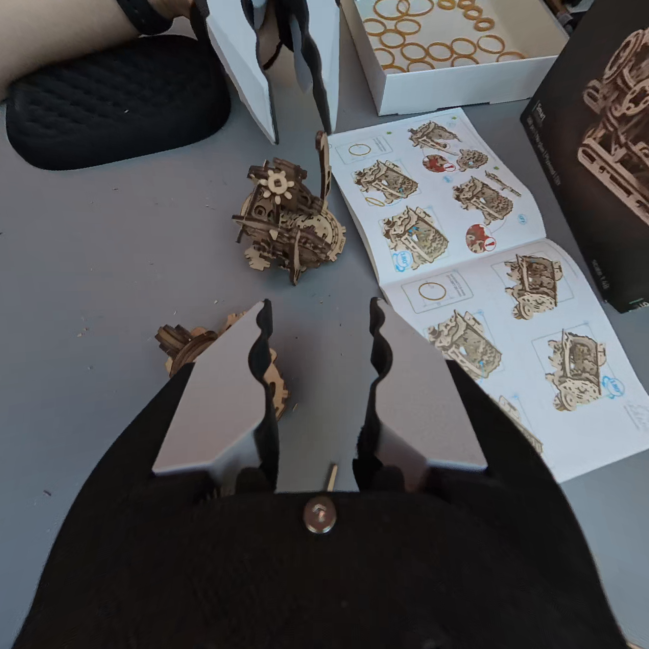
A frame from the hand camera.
What's the distance to point (x=309, y=239) from the camera position? Use cm. Roughly is fine.
Answer:
16cm.
What's the distance to point (x=260, y=148) from the camera position? Use cm. Roughly is fine.
Answer:
24cm.
What's the distance to point (x=223, y=357) from the camera position? Use cm. Roughly is fine.
Answer:
9cm.
What's the distance to point (x=596, y=333) from the camera position? Use cm. Roughly is fine.
Answer:
19cm.
What's the distance to point (x=595, y=481) from the camera position? Use cm. Roughly is fine.
Answer:
16cm.
What's the distance to point (x=598, y=508) from the camera position? Use cm. Roughly is fine.
Answer:
16cm.
How far from point (x=223, y=357) is point (x=260, y=148)? Use cm. Roughly is fine.
Answer:
23cm.
What's the camera depth reading for point (x=646, y=323)? Use cm. Roughly is fine.
Answer:
19cm.
